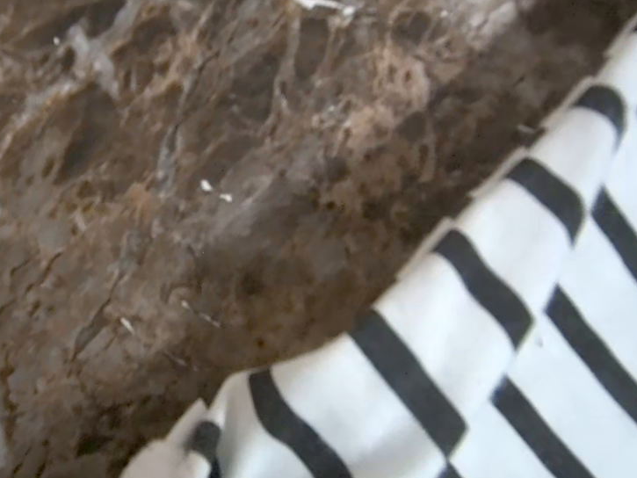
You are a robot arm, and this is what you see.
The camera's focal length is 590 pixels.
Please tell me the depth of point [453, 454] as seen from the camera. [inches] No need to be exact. It's about 4 inches away.
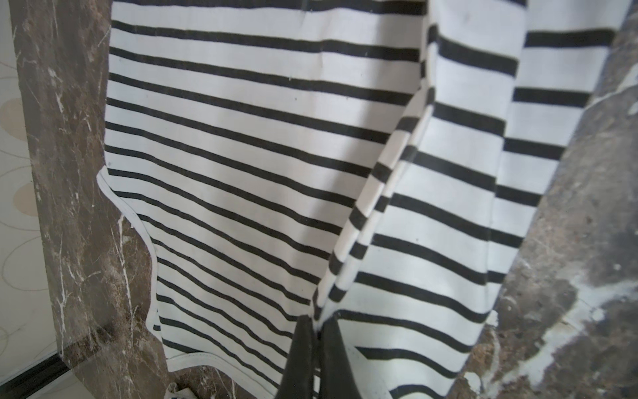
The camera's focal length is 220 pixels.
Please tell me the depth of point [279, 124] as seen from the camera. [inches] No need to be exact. It's about 5 inches away.
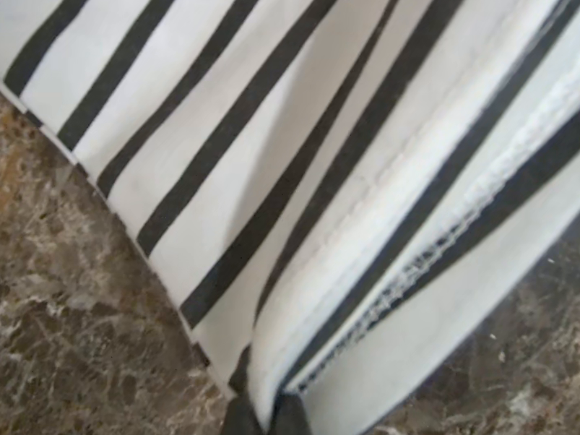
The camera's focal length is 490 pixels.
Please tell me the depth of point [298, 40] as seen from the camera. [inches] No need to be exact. It's about 4 inches away.
